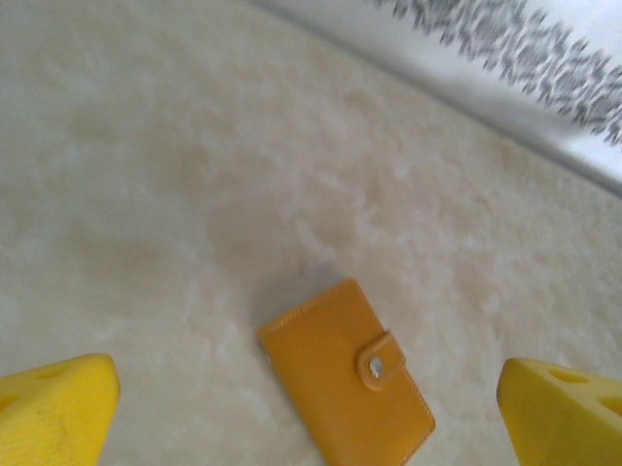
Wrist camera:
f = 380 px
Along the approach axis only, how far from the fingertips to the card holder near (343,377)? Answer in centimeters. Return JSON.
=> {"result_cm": 8.6}
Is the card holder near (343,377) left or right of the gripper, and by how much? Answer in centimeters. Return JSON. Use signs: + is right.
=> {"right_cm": 2.0}
